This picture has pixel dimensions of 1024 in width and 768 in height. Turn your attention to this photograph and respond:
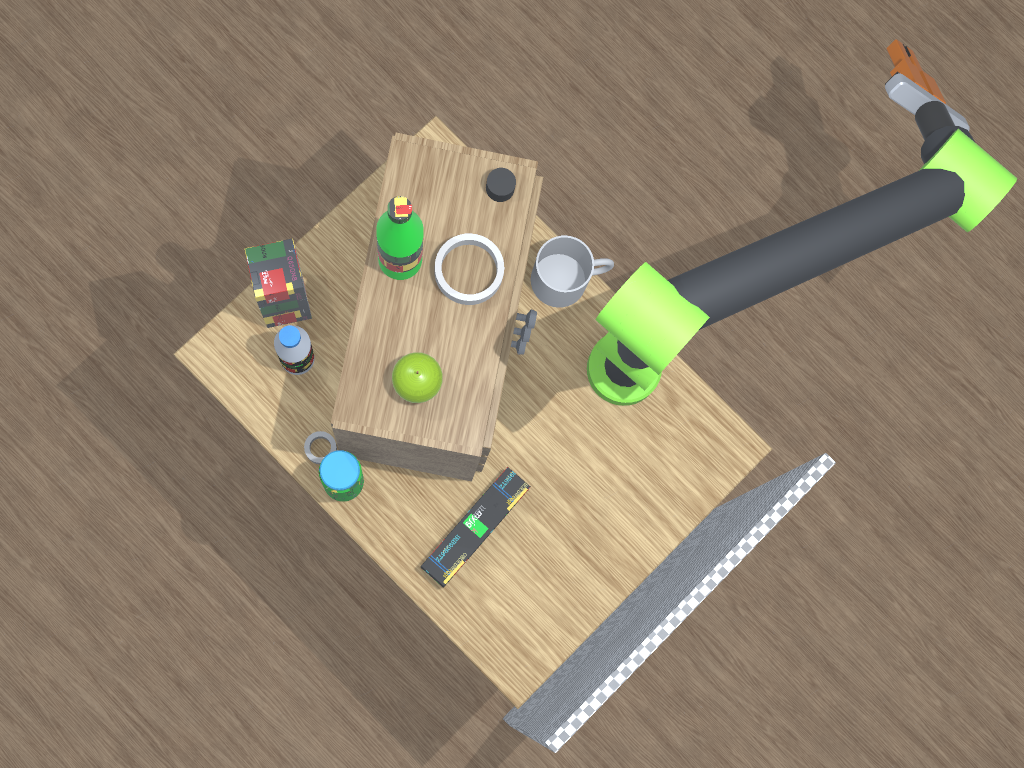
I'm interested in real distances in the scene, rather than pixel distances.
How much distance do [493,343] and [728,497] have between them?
1.176m

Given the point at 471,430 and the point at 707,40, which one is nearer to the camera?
the point at 471,430

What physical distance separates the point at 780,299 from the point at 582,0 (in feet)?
2.549

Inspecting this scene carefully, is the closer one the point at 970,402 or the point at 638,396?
the point at 638,396

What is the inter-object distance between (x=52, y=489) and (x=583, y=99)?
136.1cm

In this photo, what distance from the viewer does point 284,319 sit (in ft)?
7.392

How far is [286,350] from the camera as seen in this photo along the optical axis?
2.144 metres

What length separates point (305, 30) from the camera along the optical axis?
318.0 cm

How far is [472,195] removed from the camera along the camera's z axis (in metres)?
2.057

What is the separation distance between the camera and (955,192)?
5.841ft

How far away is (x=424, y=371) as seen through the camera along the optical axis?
1.945 m

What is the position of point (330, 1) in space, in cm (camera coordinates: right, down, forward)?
(-38.8, -81.7, 319.6)

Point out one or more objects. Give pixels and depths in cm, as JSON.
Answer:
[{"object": "bottle", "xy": [294, 349], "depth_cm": 214.2}]

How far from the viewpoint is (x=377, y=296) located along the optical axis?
202.1 centimetres

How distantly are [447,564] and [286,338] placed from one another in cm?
40.6

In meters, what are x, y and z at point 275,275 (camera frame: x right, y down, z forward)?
(-0.332, -0.152, 2.098)

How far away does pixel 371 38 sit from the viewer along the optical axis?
3187mm

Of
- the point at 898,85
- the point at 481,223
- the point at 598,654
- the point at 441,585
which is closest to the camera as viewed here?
the point at 898,85
